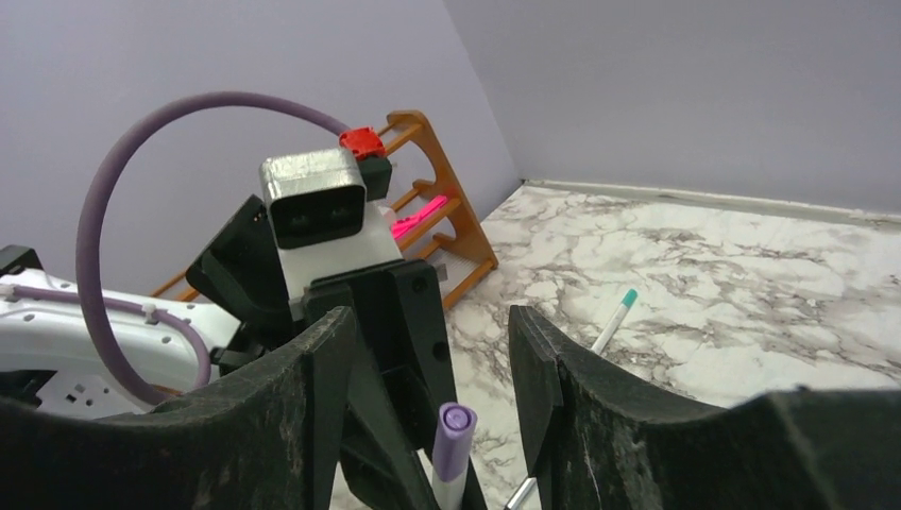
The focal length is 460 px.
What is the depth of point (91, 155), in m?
0.610
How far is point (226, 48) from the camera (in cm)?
68.1
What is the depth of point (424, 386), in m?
0.203
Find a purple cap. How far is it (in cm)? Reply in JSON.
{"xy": [452, 434], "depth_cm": 14.0}
